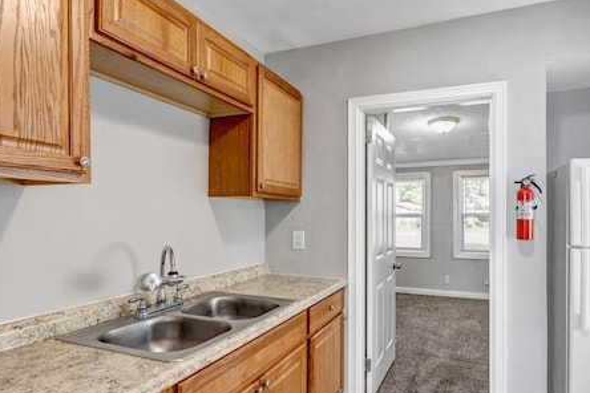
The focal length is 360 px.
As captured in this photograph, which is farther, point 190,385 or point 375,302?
point 375,302

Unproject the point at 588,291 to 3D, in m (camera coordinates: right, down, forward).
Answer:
(1.54, 0.50, 1.72)

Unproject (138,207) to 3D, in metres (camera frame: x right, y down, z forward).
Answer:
(-0.72, 0.06, 1.78)

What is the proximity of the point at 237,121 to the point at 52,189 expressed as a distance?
972mm

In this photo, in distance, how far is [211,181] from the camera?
219 centimetres

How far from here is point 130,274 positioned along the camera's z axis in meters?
1.72

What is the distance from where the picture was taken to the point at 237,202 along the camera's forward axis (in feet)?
7.94

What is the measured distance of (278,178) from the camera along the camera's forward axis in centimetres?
226

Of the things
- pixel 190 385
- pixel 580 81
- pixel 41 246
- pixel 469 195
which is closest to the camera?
pixel 190 385

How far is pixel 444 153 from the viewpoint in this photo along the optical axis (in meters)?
5.43

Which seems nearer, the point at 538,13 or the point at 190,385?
the point at 190,385

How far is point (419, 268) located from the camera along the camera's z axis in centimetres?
606

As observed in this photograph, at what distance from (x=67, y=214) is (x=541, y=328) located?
2.39 meters

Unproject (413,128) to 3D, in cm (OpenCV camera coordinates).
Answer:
(140, -79, 415)

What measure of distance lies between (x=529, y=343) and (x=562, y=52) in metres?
1.65

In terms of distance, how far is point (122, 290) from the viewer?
1.68m

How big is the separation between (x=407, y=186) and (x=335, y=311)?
4.47 metres

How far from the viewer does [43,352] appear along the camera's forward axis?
1.23m

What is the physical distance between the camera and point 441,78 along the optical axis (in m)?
2.21

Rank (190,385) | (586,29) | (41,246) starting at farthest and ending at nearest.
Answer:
(586,29), (41,246), (190,385)

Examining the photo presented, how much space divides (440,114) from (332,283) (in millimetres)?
2318

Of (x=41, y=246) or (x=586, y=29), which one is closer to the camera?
(x=41, y=246)

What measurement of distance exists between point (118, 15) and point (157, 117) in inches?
23.6
